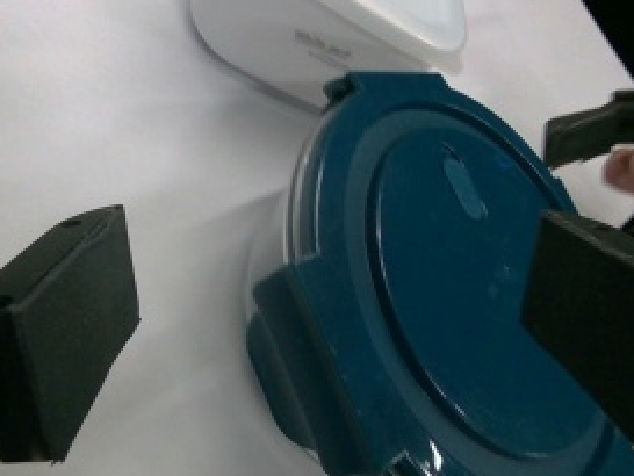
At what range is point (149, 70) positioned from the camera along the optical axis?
7.76 inches

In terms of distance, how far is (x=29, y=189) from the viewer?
0.151m

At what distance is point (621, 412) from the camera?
0.273 feet

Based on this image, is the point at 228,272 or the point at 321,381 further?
the point at 228,272

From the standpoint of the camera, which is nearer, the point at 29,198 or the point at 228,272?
the point at 29,198

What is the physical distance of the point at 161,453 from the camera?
5.70 inches

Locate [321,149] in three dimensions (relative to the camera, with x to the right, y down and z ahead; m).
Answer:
(0.001, -0.024, 0.138)

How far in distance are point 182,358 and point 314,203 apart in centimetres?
7.2

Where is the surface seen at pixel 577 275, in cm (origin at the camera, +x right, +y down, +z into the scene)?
(4.7, 0.7, 9.3)

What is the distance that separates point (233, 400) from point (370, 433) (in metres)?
0.068

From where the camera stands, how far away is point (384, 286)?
0.426 feet

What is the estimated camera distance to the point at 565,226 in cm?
9.6

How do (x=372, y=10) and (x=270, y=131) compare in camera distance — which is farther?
(x=270, y=131)

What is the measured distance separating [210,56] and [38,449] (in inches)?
7.30

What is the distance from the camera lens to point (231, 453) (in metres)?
0.157

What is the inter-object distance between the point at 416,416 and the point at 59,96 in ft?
0.501

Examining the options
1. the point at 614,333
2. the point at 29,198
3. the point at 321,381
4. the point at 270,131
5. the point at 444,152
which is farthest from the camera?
the point at 270,131

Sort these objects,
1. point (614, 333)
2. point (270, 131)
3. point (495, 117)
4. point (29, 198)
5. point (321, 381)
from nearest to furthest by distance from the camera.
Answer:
point (614, 333) → point (321, 381) → point (29, 198) → point (495, 117) → point (270, 131)

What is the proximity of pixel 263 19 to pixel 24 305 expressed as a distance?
161 mm

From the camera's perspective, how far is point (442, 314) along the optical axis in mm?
138

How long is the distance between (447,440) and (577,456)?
2.19 inches

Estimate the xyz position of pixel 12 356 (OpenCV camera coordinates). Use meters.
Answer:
(-0.040, 0.016, 0.064)

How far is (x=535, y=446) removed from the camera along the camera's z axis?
5.54 inches
